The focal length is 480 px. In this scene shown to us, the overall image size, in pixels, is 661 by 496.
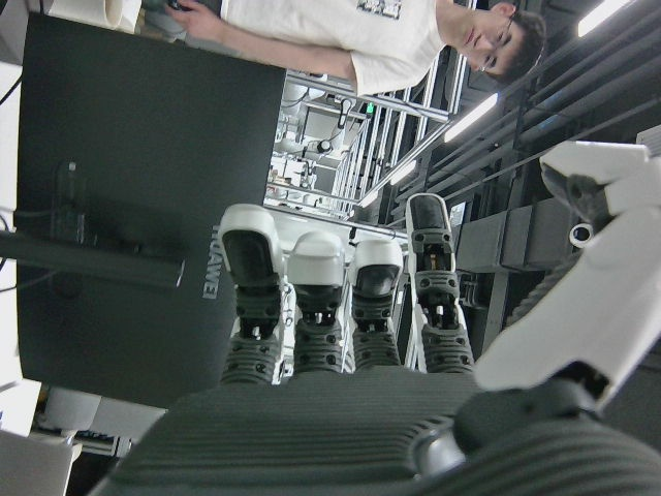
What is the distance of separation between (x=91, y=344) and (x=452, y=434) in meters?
0.68

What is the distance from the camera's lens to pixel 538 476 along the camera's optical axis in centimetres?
6.9

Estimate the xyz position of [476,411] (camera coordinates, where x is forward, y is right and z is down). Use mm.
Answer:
(87, 26, 29)

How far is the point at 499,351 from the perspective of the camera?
0.320 ft

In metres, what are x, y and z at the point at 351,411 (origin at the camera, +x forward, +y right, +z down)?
(0.100, 0.004, 0.033)

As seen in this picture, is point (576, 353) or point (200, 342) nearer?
point (576, 353)

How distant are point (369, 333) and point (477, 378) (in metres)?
0.10

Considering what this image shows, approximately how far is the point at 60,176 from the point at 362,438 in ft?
2.02

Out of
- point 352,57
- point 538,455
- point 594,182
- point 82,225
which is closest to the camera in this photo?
point 538,455

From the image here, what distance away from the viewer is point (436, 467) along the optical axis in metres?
0.09

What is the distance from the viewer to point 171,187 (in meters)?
0.61

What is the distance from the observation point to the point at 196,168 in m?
0.61

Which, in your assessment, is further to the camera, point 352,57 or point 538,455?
point 352,57

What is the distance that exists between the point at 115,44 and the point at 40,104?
117 mm

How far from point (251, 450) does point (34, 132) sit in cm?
63.4

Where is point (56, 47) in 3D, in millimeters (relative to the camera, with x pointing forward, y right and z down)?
(575, -332, -246)

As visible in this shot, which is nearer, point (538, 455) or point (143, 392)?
point (538, 455)

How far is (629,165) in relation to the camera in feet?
0.40

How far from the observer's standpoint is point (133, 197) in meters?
0.61

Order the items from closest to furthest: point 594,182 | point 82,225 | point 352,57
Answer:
point 594,182 → point 82,225 → point 352,57

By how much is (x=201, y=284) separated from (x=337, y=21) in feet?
3.68

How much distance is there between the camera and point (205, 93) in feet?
1.96

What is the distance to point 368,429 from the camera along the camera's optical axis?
94mm
